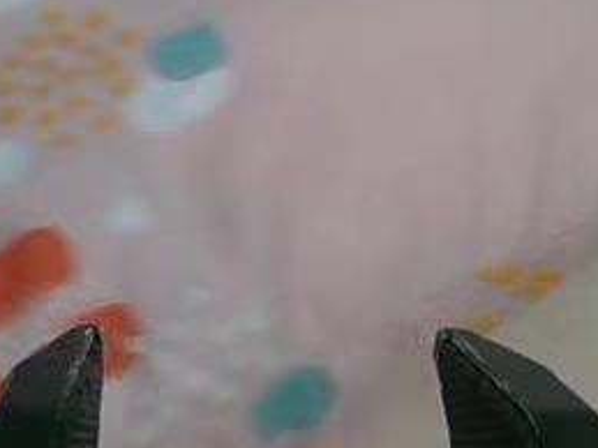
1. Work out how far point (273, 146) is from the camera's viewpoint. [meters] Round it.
0.29
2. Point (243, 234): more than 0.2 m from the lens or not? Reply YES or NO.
YES
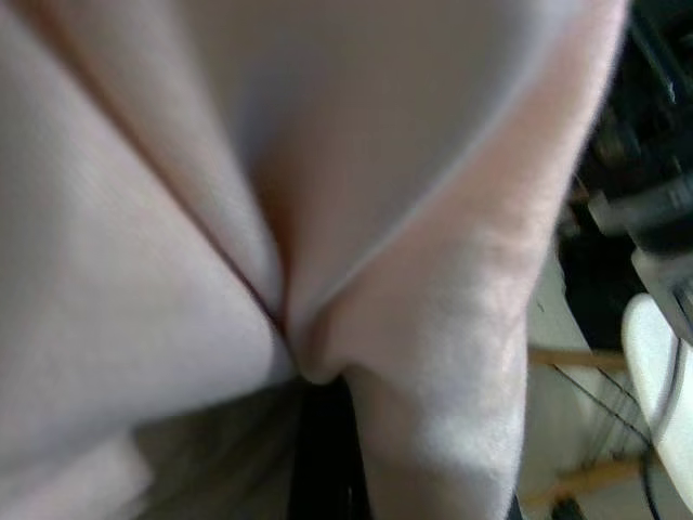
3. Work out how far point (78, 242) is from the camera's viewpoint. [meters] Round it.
0.08
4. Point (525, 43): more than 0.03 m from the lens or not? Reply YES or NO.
YES
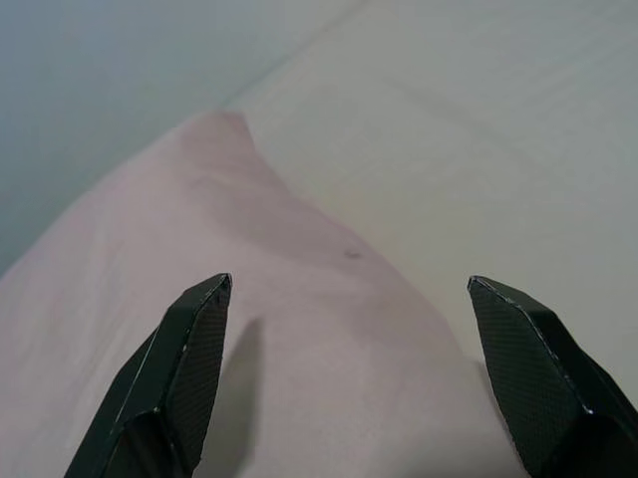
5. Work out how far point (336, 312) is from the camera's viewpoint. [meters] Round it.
0.13
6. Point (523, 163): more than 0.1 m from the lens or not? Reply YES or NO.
YES
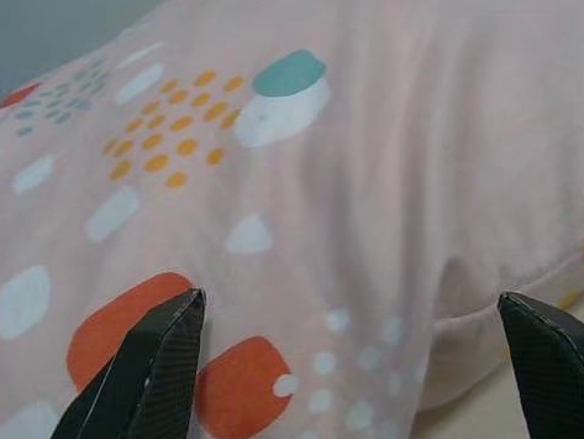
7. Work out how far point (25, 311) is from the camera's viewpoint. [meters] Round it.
0.14
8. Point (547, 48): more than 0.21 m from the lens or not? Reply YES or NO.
NO
